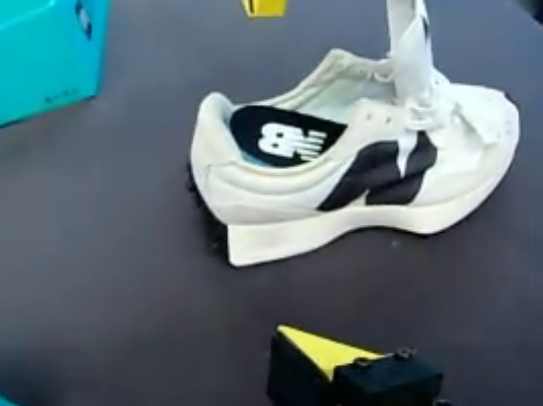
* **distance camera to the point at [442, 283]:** 30.2 cm
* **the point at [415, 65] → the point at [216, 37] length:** 38.3 cm
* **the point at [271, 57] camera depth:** 51.0 cm
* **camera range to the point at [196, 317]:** 30.4 cm
